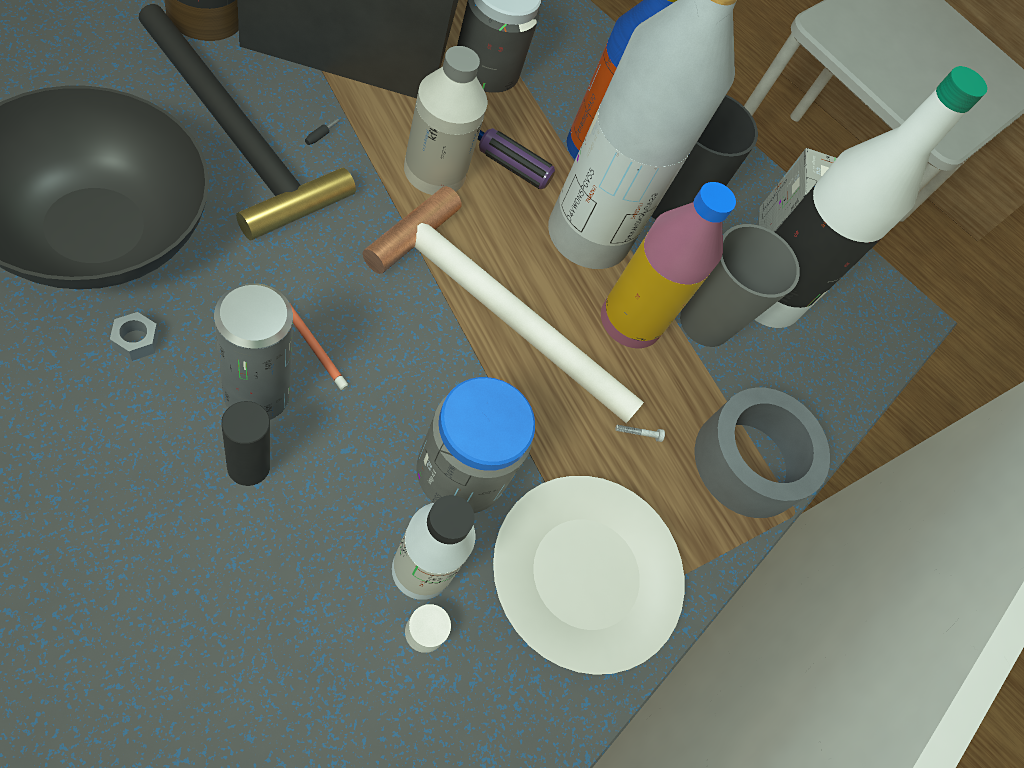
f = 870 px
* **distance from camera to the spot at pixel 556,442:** 76.6 cm.
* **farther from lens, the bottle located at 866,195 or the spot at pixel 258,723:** The bottle located at 866,195.
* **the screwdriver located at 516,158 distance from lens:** 87.0 cm.
